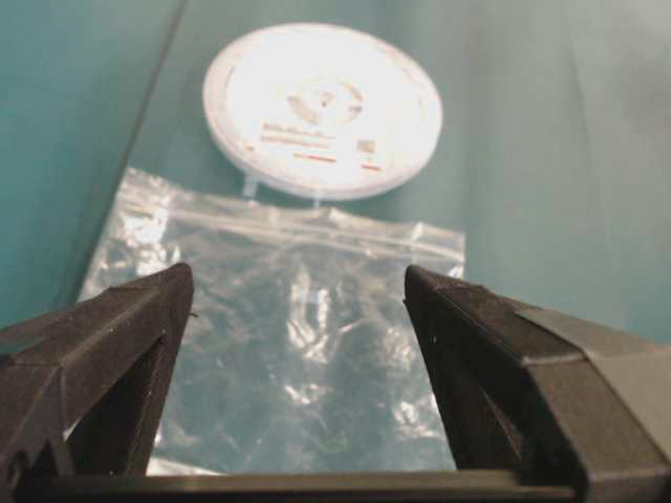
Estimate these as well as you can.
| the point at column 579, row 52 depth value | 58.8 centimeters |
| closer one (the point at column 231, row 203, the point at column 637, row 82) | the point at column 231, row 203 |
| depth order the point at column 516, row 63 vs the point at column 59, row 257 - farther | the point at column 516, row 63 |
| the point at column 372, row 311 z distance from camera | 40.7 centimeters |
